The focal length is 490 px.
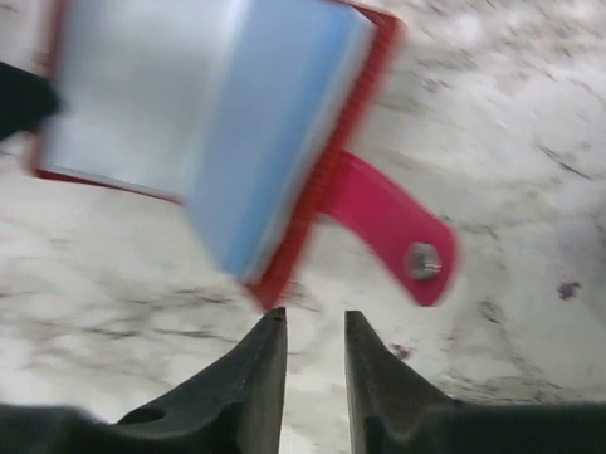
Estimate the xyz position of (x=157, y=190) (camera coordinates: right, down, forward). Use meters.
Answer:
(-0.062, -0.015, 0.219)

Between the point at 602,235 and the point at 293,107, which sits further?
the point at 602,235

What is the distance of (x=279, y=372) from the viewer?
132 millimetres

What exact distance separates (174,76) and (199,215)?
0.054m

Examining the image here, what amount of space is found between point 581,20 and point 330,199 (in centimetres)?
11.6

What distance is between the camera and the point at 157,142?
0.682ft

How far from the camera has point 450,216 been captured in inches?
8.15

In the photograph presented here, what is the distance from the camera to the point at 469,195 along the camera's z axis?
20.2cm

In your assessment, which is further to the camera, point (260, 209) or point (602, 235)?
point (602, 235)

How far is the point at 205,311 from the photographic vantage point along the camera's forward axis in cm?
25.0

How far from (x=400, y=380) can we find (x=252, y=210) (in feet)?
0.302

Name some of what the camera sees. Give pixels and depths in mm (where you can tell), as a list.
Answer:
- pink-red strap (384, 218): 145 mm
- round metal snap (423, 260)

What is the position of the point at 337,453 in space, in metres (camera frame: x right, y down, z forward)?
(0.018, 0.121, 0.255)

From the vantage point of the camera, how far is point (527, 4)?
0.589ft

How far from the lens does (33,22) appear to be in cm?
23.0

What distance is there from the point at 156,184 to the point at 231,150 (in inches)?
1.97

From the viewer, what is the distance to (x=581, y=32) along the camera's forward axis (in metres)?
0.177

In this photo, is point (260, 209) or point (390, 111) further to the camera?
point (390, 111)
